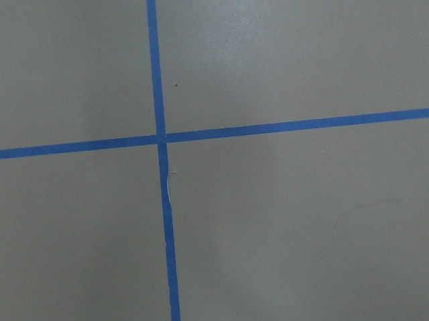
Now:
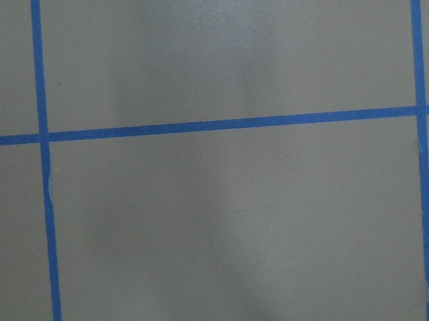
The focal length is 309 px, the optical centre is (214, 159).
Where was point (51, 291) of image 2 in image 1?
[169, 296]
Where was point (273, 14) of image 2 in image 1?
[381, 16]
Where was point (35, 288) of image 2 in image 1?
[152, 293]
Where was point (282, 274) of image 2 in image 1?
[405, 268]
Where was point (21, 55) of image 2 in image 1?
[138, 60]
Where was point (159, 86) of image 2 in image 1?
[275, 86]
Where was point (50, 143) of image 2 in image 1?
[168, 144]
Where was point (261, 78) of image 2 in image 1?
[373, 75]
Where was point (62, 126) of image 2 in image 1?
[179, 127]
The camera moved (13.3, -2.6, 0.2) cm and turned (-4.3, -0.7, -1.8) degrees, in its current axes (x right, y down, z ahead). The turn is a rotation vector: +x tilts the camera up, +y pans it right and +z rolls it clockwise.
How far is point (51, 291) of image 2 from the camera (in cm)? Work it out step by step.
Match in image 1: (169, 296)
Lens distortion: small
With the camera's turn undone = (169, 296) rotated by (4.3, 0.7, 1.8) degrees = (170, 268)
Disparity in x = 170 - 51 = 119 px
Pixels from centre = 170 - 214 = -44 px
Depth = (focal length · move right - pixels from centre · move ahead) / disparity = (309 · 13.3 - (-44) · 0.2) / 119 = (4109.7 - (-8.8)) / 119 = 4118.5 / 119 = 34.6 cm
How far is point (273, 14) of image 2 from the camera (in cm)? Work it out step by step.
Match in image 1: (381, 16)
Lens distortion: small
With the camera's turn undone = (381, 16) rotated by (4.3, 0.7, 1.8) degrees = (397, -9)
Disparity in x = 397 - 273 = 124 px
Pixels from centre = 397 - 214 = 183 px
Depth = (focal length · move right - pixels from centre · move ahead) / disparity = (309 · 13.3 - 183 · 0.2) / 124 = (4109.7 - 36.6) / 124 = 4073.1 / 124 = 32.8 cm
